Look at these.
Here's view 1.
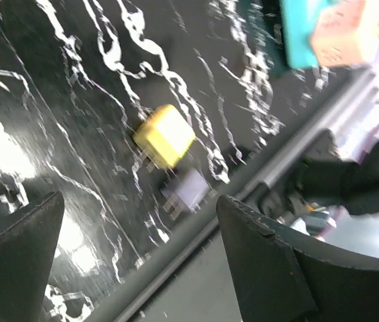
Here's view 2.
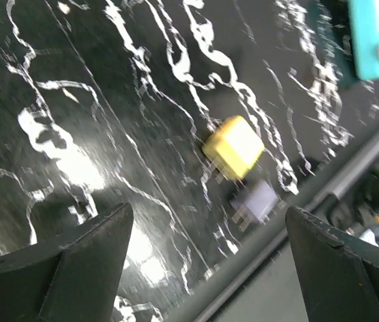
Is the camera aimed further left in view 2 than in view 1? yes
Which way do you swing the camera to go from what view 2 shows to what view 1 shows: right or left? right
